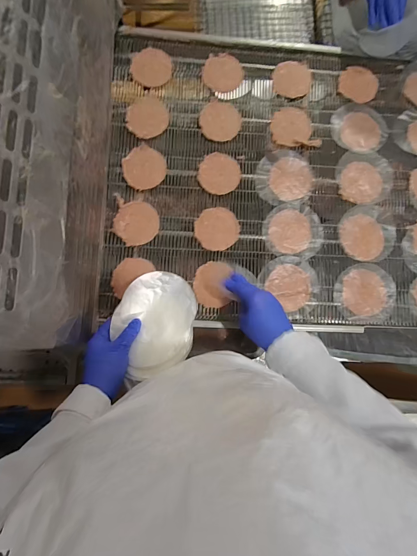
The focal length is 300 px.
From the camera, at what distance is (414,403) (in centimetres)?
78.3

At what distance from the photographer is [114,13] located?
0.574m

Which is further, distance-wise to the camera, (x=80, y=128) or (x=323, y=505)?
(x=80, y=128)

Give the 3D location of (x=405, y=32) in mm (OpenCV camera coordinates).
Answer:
(399, -498, 604)

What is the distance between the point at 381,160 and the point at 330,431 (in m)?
0.652

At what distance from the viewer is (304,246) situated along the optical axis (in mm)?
602

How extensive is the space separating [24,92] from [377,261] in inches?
25.33

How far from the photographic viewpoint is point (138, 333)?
484 millimetres

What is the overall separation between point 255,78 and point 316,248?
0.397m

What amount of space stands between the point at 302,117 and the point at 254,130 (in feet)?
0.353

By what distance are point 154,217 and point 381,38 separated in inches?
23.92

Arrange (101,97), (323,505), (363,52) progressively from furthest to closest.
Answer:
1. (363,52)
2. (101,97)
3. (323,505)

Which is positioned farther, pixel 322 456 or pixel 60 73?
pixel 60 73

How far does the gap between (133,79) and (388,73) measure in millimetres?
584

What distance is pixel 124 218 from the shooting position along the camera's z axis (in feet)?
1.930

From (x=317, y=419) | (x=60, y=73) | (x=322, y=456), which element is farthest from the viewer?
(x=60, y=73)

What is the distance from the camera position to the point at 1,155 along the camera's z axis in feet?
1.084

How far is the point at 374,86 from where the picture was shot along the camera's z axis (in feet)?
2.197

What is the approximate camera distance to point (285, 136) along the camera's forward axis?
63.4 cm

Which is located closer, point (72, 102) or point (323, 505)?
point (323, 505)

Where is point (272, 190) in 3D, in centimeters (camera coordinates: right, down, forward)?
(13.3, -18.2, 62.2)

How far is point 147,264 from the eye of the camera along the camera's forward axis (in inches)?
22.70

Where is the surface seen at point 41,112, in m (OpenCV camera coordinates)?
(-0.210, -0.209, 0.375)
